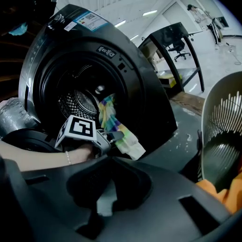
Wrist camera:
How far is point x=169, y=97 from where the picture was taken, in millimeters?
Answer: The camera is 631 millimeters from point x=169, y=97.
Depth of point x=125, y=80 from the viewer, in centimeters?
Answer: 21.6 centimeters, roughly.
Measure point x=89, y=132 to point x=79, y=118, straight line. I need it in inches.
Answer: 1.7 inches or so.
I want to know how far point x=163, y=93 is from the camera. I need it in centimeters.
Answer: Close to 25.2 centimeters.
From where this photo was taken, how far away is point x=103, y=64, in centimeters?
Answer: Its depth is about 18.1 centimeters.
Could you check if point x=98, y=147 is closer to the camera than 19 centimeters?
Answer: Yes
